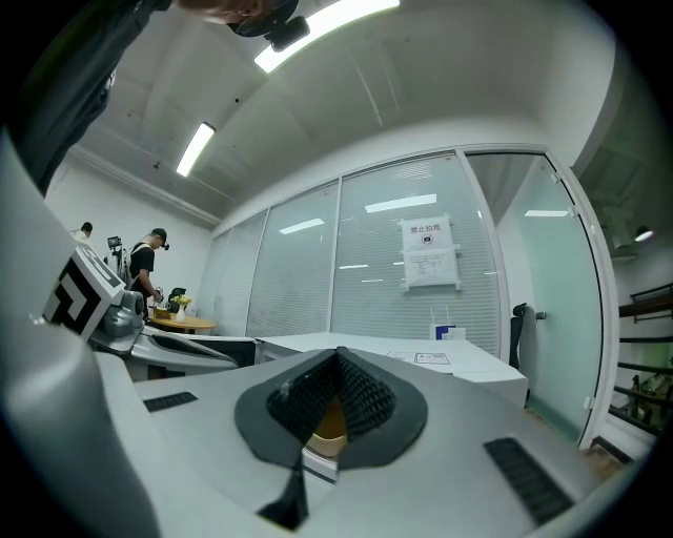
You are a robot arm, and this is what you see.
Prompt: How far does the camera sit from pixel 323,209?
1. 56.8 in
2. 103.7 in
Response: 1.

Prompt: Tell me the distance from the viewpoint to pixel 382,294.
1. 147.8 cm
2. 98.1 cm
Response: 2.

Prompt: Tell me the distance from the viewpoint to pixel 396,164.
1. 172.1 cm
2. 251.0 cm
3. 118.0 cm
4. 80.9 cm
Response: 3.

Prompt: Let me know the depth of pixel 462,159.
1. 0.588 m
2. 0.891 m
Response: 2.

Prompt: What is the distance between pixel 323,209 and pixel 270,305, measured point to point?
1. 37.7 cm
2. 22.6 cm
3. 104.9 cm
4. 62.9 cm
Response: 3.

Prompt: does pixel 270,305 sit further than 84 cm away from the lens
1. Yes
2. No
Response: 1.

